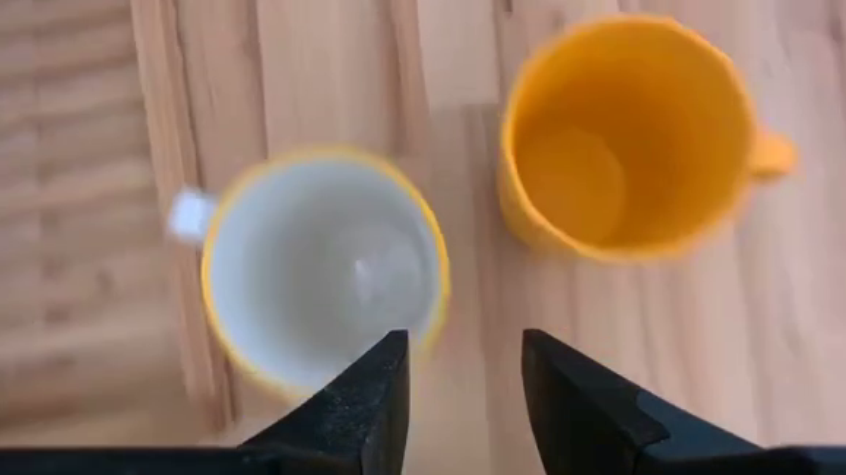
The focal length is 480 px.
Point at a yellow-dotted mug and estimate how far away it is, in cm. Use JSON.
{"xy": [639, 148], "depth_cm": 23.2}
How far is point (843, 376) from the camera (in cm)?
25.0
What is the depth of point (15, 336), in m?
0.272
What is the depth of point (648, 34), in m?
0.172
